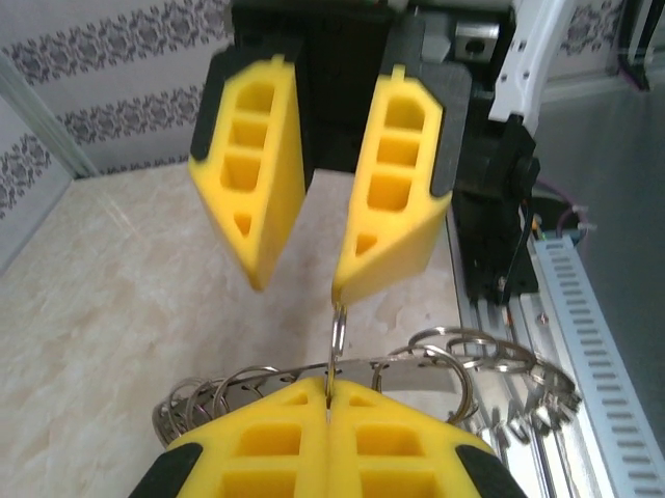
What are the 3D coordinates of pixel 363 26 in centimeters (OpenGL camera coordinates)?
(1.1, 6.9, -12.3)

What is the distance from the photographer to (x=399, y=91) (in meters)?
0.11

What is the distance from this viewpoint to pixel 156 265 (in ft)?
1.93

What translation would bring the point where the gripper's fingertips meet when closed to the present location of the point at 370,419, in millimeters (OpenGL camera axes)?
(7, 4, 21)

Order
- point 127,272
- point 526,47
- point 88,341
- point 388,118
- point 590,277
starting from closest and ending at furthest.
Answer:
point 388,118
point 526,47
point 590,277
point 88,341
point 127,272

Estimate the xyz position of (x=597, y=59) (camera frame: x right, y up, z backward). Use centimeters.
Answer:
(41.8, 29.7, -62.0)

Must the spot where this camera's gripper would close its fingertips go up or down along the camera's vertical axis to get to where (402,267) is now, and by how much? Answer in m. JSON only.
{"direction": "up", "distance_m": 0.030}

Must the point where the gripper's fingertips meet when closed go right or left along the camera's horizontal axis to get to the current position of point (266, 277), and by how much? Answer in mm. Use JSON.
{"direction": "left", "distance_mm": 18}

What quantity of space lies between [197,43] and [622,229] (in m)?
0.66

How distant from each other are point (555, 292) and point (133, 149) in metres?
0.81

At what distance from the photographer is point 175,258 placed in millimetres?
588

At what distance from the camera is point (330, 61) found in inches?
5.31

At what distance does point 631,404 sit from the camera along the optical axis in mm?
330

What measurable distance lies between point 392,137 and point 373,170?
0.01 meters

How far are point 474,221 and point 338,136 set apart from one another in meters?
0.32

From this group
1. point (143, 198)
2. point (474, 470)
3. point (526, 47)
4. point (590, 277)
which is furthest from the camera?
point (143, 198)

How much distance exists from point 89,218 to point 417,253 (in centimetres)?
75.0

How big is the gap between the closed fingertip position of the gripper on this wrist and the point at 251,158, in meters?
0.07

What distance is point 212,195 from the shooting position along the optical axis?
0.11 m

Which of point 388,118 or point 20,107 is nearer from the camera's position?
point 388,118

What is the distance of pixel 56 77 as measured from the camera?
0.74 meters

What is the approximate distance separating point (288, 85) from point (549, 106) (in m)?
0.64

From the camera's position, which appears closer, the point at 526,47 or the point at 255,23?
the point at 255,23

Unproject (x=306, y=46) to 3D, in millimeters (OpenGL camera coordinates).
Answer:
(-6, 65, -128)

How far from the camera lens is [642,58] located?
590mm

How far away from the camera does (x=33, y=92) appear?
760mm
